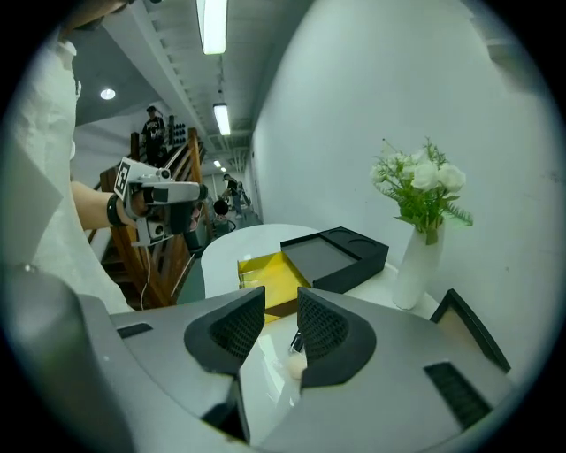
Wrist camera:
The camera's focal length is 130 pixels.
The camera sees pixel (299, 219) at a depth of 106.6 cm.
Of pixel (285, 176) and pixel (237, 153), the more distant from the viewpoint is pixel (237, 153).
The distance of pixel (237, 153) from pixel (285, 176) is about 303.4 cm.
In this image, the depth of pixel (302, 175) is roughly 87.7 cm.
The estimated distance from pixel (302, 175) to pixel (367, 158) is 52.6 cm.
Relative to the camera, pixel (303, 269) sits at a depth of 30.5 cm.
